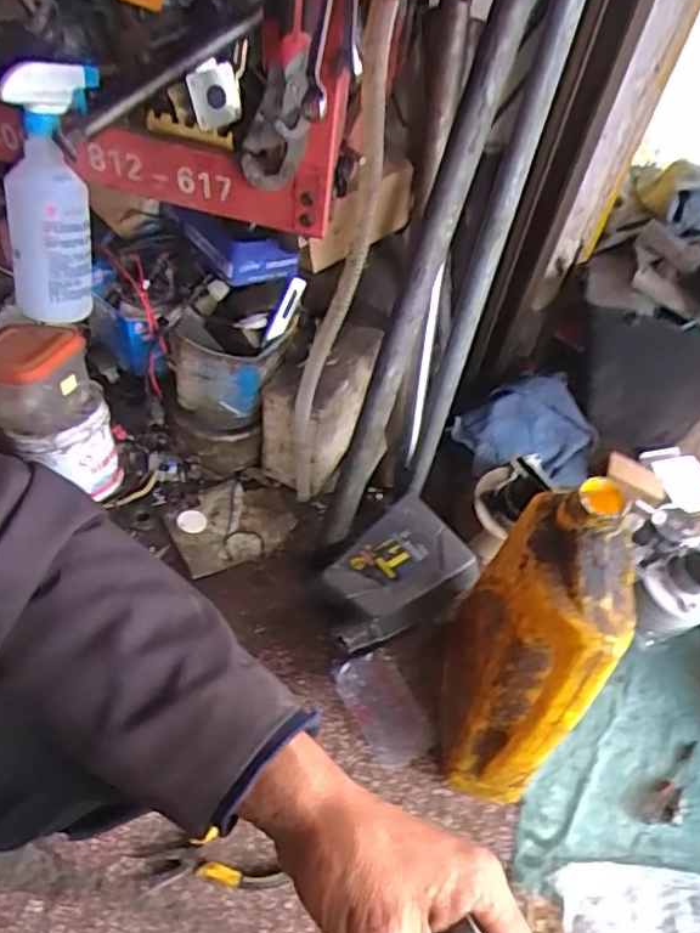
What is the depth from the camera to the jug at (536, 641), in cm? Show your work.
Opposite edges: (626, 501), (443, 775)
Physical size across the line of sight: about 31.6 cm
Size in pixels = sqrt((626 - 443)^2 + (775 - 501)^2) = 329 px
Focal length: about 680 px
Depth = focal length * physical size / size in pixels = 680 * 31.6 / 329 = 65.3 cm
